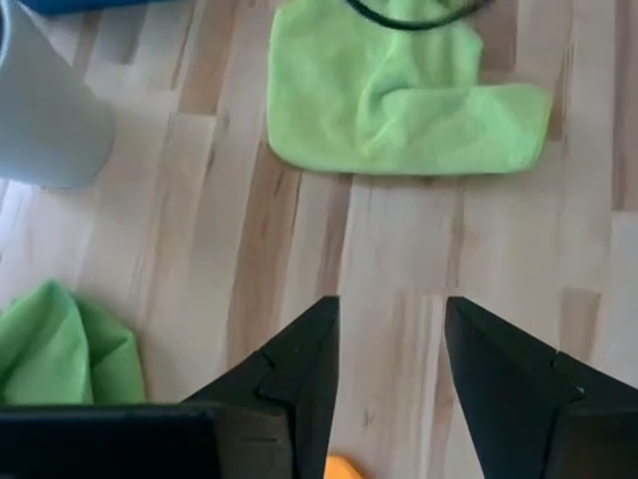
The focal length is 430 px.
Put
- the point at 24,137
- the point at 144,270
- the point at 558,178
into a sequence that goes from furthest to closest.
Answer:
the point at 144,270 → the point at 558,178 → the point at 24,137

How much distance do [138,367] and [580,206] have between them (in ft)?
1.266

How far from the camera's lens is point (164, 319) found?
37.3cm

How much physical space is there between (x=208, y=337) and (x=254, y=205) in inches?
4.61

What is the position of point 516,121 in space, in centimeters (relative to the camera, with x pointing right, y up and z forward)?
(17.3, 10.3, 36.1)

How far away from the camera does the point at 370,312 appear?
350 millimetres

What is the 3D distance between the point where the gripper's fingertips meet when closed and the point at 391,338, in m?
0.247

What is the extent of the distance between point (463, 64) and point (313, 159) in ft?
0.533

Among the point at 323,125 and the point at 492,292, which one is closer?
the point at 492,292

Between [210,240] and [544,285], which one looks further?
[210,240]

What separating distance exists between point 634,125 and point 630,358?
199 millimetres

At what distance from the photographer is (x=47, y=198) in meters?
0.409

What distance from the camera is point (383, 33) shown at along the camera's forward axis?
1.306ft

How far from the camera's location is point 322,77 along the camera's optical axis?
0.398 meters

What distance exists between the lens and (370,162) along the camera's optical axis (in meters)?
0.375

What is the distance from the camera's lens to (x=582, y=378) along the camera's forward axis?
61 mm

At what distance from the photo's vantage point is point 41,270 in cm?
39.6

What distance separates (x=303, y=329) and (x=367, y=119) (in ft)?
1.073

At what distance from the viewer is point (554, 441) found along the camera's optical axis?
0.057 meters

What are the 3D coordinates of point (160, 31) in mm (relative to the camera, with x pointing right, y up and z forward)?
(-152, 200, 430)

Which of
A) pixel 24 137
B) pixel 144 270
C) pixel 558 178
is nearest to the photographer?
pixel 24 137

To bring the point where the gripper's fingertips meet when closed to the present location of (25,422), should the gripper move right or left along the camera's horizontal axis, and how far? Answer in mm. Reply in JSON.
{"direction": "left", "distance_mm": 44}

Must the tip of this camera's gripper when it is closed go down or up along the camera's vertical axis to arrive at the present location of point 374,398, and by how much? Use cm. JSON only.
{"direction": "down", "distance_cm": 10.6}

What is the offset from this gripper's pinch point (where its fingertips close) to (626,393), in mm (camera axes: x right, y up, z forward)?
(23, -2, -51)

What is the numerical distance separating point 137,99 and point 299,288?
0.236 metres

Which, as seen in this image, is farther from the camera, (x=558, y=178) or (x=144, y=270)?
(x=144, y=270)

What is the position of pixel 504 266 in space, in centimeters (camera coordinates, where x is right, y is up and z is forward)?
(15.3, -2.3, 34.2)
